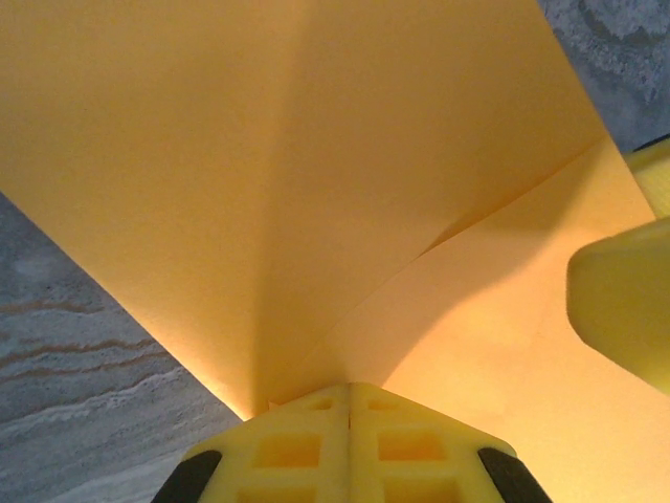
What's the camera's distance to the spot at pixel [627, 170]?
0.09 m.
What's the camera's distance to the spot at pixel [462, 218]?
0.10 m.
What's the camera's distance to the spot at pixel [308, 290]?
0.08 m.
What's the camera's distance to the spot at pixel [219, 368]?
0.08 m.
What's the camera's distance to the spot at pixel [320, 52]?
0.07 m.
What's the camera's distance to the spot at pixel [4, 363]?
0.06 m.
